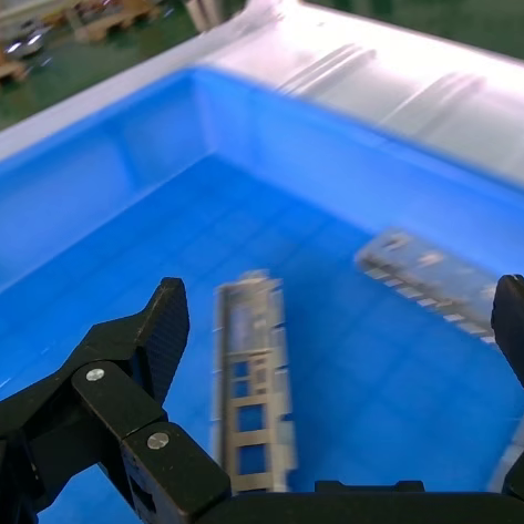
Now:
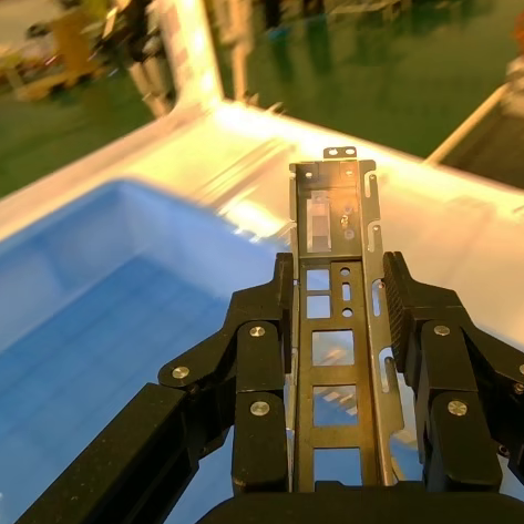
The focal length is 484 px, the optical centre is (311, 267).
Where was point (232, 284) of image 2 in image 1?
[314, 181]
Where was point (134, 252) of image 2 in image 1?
[206, 151]
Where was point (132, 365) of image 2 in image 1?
[208, 261]
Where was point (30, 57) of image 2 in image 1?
out of view
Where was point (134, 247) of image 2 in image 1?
[207, 146]
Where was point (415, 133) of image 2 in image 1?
hidden
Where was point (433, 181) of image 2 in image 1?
out of view
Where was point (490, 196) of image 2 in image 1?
out of view
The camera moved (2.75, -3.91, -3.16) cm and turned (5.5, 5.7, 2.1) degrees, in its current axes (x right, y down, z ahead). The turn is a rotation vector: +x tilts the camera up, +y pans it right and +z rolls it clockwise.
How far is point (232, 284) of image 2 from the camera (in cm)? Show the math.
Match in image 1: (314, 181)
Lens distortion: small
Without the rotation = (314, 181) rotated by (-5.5, -5.7, -2.1) degrees = (264, 229)
Disparity in y = 229 - 284 = -55 px
Pixels from centre = 229 - 267 = -38 px
Depth = (focal length * move down - pixels from centre * move ahead) / disparity = (484 * (-3.91) - (-38) * (-3.16)) / (-55) = (-1892.44 - 120.08) / (-55) = -2012.52 / (-55) = 36.6 cm
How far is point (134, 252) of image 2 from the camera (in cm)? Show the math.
Match in image 1: (206, 151)
Lens distortion: small
Without the rotation = (206, 151) rotated by (-5.5, -5.7, -2.1) degrees = (153, 202)
Disparity in y = 202 - 252 = -50 px
Pixels from centre = 202 - 267 = -65 px
Depth = (focal length * move down - pixels from centre * move ahead) / disparity = (484 * (-3.91) - (-65) * (-3.16)) / (-50) = (-1892.44 - 205.4) / (-50) = -2097.84 / (-50) = 42.0 cm
